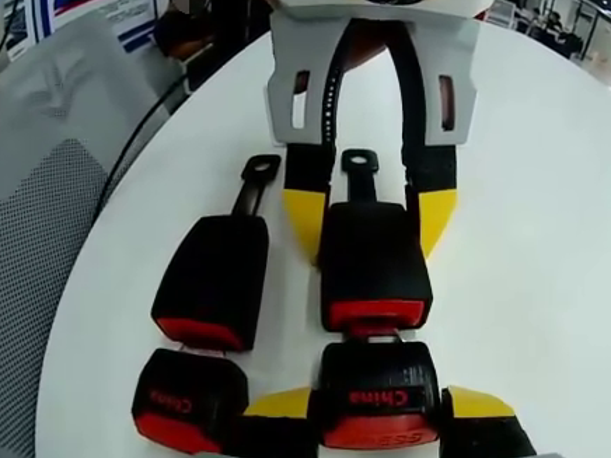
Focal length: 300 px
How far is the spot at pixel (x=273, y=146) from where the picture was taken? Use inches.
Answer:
Somewhere near 10.5 in.
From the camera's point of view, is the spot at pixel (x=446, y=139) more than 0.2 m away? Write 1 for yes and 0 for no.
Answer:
0
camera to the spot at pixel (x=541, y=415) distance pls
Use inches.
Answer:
3.7 in or so.
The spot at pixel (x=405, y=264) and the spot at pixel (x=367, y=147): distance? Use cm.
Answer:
Roughly 15.3 cm.
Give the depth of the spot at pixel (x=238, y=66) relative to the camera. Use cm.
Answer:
It's about 46.6 cm away.
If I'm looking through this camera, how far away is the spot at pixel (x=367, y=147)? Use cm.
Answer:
It's 25.6 cm away.
